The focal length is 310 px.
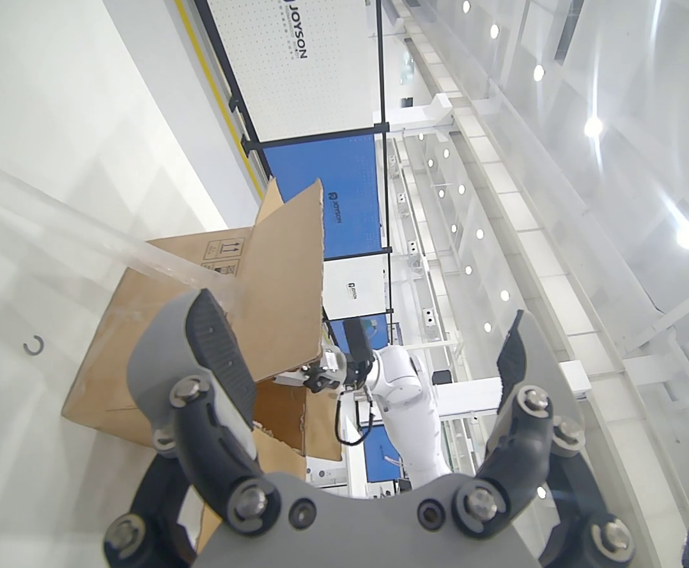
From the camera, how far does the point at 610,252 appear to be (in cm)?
386.0

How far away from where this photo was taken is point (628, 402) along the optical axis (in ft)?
12.152

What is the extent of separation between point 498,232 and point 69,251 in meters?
6.333

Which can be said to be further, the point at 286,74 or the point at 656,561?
the point at 656,561

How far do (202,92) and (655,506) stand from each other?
6182mm

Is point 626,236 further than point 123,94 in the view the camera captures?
Yes

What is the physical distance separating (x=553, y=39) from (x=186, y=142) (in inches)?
204.71

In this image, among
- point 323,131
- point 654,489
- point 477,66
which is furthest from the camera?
point 477,66

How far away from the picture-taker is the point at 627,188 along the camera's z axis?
3482 mm

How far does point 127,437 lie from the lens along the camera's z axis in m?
0.342

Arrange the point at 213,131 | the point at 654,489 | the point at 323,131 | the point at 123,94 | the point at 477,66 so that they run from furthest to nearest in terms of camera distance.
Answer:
the point at 477,66 > the point at 654,489 > the point at 323,131 > the point at 213,131 > the point at 123,94

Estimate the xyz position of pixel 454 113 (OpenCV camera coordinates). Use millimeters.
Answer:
(2203, -3435, 6052)

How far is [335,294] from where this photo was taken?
4.358 m

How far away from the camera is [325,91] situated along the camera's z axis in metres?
2.274

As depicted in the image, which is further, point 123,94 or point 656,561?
point 656,561

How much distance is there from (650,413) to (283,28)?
224.63 inches

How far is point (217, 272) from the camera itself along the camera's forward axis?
1.089 feet

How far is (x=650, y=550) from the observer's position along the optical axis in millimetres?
2794

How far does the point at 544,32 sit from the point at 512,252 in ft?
11.077

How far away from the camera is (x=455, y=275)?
6.799m

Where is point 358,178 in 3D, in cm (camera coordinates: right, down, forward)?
(13.2, -97.6, 286.4)

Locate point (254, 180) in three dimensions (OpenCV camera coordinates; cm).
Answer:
(-78.0, -89.8, 272.9)

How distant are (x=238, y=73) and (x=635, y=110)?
424.0cm
